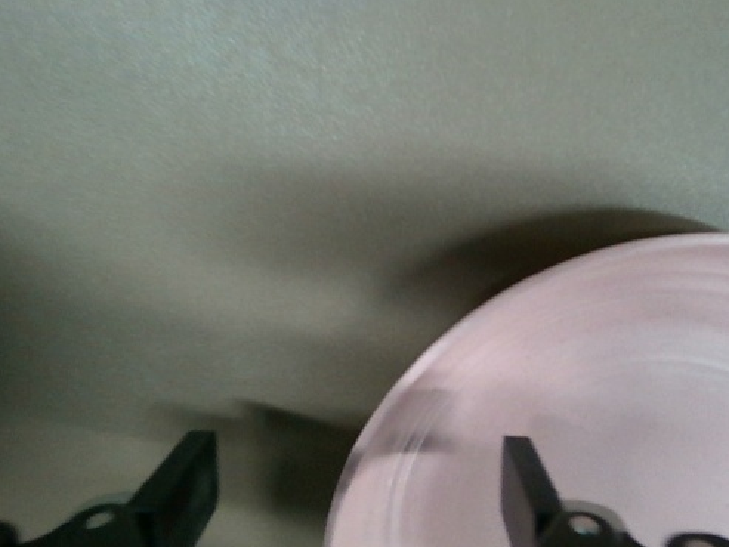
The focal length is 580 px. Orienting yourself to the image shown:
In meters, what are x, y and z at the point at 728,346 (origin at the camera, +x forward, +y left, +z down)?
(0.162, -0.107, 0.022)

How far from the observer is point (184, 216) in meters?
0.165

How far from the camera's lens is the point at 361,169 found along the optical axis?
15.9 cm

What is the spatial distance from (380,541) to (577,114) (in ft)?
0.452

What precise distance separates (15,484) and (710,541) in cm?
19.3

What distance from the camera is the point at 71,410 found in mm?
180

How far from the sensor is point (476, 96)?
15.3 centimetres

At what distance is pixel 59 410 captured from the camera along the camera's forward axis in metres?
0.180

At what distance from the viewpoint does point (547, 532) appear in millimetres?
107

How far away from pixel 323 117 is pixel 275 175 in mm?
21

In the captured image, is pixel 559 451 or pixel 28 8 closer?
pixel 28 8

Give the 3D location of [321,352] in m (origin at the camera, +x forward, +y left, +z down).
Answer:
(0.172, 0.013, 0.023)

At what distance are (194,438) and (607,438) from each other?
120mm

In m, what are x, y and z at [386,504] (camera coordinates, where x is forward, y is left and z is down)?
(0.173, -0.007, 0.069)

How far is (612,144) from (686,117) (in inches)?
0.84

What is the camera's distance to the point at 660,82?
150 mm

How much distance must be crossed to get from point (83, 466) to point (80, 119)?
0.106m

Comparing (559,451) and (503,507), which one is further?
(559,451)

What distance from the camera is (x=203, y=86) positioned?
0.513 ft

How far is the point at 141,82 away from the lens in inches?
6.17
